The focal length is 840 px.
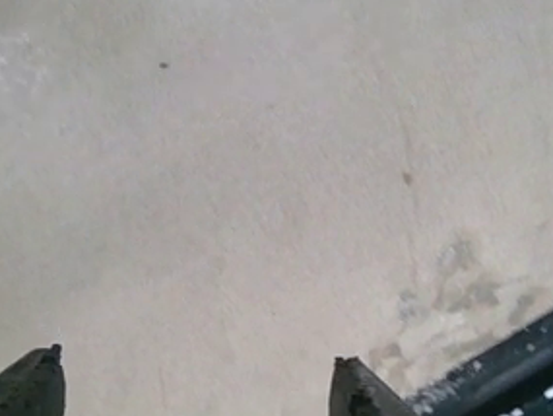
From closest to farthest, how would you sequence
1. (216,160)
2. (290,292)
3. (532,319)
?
(216,160)
(290,292)
(532,319)

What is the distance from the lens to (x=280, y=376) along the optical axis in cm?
28.2

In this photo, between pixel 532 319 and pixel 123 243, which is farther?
pixel 532 319

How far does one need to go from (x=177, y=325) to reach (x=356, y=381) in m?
0.135

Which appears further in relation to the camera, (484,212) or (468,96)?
(484,212)

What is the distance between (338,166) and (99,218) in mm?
68

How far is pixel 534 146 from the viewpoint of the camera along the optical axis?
0.846 feet

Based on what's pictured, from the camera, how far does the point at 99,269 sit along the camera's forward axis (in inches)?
9.19

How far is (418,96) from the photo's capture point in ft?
0.767

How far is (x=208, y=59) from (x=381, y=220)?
79 millimetres

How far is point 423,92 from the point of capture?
0.234 m

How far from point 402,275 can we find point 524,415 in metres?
0.104

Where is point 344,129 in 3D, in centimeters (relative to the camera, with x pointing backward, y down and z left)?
(-23.2, -2.1, -1.8)

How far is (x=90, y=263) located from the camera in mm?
232

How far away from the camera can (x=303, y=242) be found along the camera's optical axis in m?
0.252

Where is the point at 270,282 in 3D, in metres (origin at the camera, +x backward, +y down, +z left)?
(-0.256, 0.023, 0.002)

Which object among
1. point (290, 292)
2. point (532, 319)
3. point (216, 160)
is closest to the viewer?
point (216, 160)

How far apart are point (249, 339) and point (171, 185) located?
0.067m

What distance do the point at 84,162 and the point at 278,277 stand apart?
0.241 feet

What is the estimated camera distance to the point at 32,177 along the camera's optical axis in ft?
0.692

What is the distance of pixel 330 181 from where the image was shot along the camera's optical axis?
242 millimetres

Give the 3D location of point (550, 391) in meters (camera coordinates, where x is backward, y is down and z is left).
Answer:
(-0.331, 0.073, -0.108)
